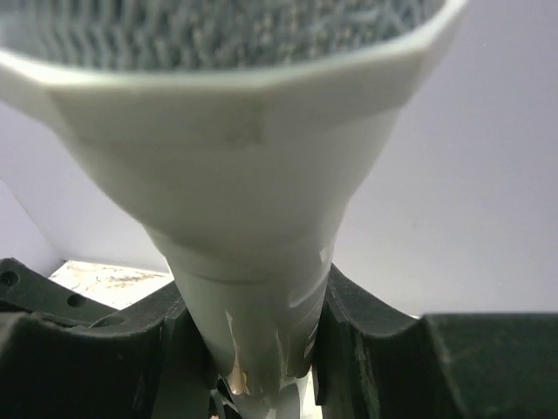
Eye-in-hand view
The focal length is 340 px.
Is the spot at <399, 85> nearer the camera than the spot at <510, 282> is?
Answer: Yep.
Is the spot at <461, 90> nearer the camera than the spot at <506, 209> is?
Answer: Yep.
Is the spot at <160, 309> nearer the camera than the spot at <537, 117> is?
Answer: Yep.
How far is the spot at <399, 85> to the spot at <506, 209>? Answer in cm. Use a full sentence.
Answer: The 3D distance between the spot at <399, 85> and the spot at <506, 209> comes to 41.2 cm.
depth from camera for the spot at <139, 276>
Answer in cm. Use a full sentence.
Answer: The camera is separated from the spot at <139, 276> by 76.5 cm.
Find the real distance, not the image one, between the spot at <461, 90> and the spot at <510, 282>. Answer in cm. Use a full sentence.
Answer: The vector from the spot at <461, 90> to the spot at <510, 282> has a length of 26.1 cm.
